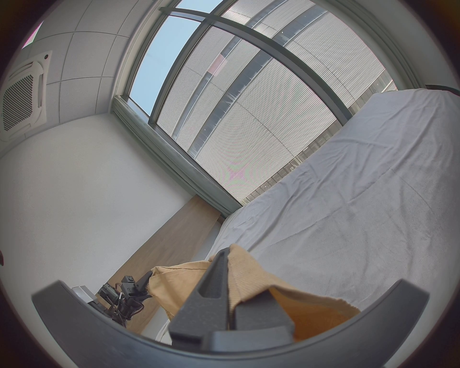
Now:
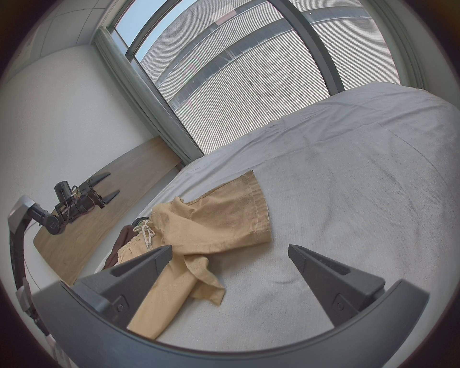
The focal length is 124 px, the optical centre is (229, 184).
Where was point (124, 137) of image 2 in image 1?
[166, 201]
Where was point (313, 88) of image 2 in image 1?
[324, 120]
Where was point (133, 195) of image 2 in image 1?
[187, 255]
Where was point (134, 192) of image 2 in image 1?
[187, 252]
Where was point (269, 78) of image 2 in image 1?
[284, 125]
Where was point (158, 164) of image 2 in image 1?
[202, 221]
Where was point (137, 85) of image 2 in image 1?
[168, 153]
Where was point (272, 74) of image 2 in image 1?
[285, 121]
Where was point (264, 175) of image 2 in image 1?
[320, 236]
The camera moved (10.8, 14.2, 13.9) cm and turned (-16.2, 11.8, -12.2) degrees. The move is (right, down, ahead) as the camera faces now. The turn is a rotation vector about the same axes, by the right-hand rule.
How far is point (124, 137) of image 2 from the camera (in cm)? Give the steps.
In image 1: (166, 201)
Lens distortion: too large to triangulate
Estimated depth ≈ 95.2 cm
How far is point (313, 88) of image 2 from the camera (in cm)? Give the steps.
In image 1: (324, 120)
Lens distortion: too large to triangulate
Estimated depth ≈ 71.3 cm
